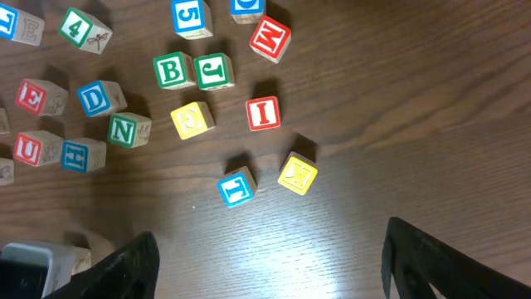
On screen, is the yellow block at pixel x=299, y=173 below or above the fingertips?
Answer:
above
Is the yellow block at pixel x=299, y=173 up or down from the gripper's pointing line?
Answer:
down
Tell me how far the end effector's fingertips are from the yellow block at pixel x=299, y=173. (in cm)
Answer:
around 17.6cm
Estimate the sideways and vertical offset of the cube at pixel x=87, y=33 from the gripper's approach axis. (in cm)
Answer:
17.7cm left, 6.5cm up
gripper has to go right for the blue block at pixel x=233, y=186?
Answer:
no
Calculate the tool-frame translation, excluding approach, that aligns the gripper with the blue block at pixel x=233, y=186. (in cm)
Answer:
3.1cm left, 7.9cm down
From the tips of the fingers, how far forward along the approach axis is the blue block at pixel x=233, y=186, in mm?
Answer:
around 163mm
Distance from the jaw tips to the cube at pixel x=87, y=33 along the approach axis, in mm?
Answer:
around 217mm
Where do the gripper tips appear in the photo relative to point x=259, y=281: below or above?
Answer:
above
